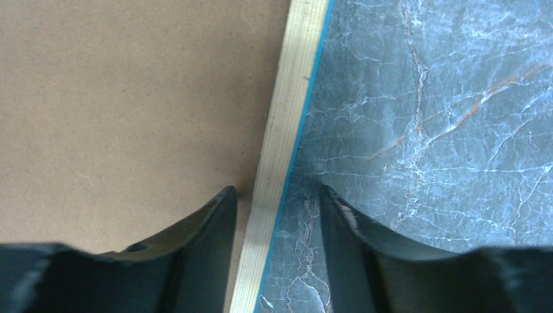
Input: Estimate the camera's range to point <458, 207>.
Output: roughly 13.9 cm
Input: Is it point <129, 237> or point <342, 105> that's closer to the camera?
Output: point <342, 105>
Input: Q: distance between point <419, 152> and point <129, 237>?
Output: roughly 19.0 cm
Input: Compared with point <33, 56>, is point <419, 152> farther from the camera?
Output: nope
